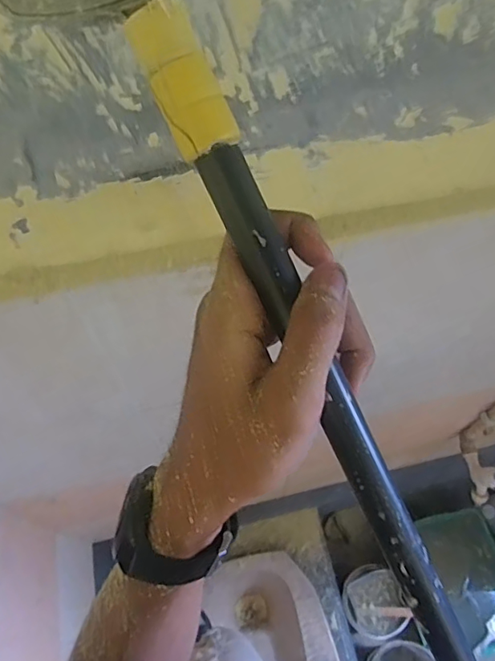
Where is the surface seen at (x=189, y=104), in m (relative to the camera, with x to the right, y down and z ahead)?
(-0.021, -0.081, 0.192)

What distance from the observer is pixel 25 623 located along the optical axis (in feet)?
2.616

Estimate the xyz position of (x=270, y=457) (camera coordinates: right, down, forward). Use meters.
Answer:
(0.010, 0.052, 0.209)

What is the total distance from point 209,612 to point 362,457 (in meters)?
1.406

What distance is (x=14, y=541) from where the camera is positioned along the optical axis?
812 millimetres

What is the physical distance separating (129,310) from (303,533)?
1218 millimetres

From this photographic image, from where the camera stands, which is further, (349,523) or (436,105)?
(349,523)

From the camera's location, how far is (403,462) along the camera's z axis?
47.94 inches

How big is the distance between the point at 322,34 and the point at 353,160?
0.089 meters

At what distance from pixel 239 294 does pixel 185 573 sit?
0.521ft

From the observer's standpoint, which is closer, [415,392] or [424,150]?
[424,150]

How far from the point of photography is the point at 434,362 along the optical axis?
3.134 feet

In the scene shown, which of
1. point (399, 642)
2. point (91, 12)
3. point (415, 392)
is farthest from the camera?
point (399, 642)

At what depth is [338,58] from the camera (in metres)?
0.269

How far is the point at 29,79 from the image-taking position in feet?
0.803

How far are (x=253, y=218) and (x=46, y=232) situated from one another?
0.582 feet

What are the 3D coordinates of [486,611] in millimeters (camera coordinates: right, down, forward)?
(697, 820, 1456)

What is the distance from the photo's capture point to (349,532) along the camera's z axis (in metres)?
1.691

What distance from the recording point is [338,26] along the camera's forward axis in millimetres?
254

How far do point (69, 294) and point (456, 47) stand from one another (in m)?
0.285

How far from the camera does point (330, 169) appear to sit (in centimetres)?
33.5

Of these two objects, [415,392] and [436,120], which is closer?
[436,120]

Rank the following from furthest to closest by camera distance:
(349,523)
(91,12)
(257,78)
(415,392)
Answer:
(349,523), (415,392), (257,78), (91,12)
